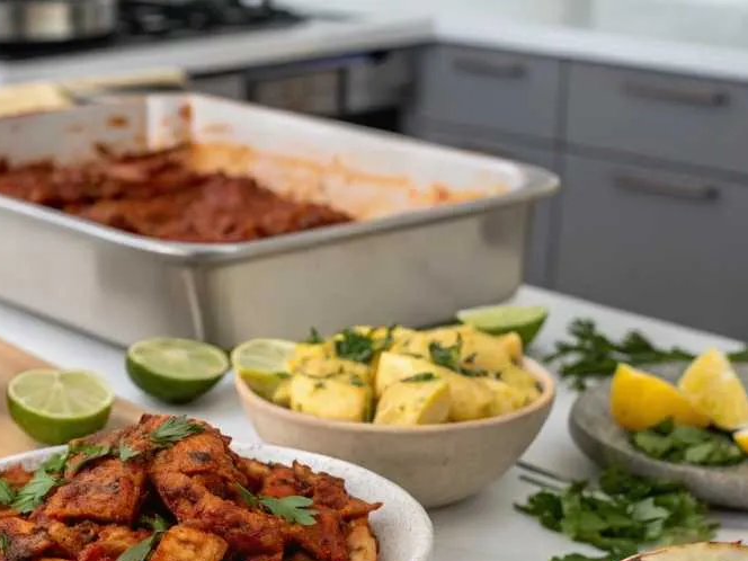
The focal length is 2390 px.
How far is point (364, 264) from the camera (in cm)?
131.0
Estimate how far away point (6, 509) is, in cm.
97.9
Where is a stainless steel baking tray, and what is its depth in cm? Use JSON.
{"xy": [257, 283], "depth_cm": 126.5}
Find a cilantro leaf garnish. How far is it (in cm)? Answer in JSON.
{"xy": [617, 517], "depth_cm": 107.0}
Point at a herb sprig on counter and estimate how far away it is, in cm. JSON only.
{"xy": [637, 352], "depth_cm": 128.5}
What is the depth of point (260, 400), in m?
1.100
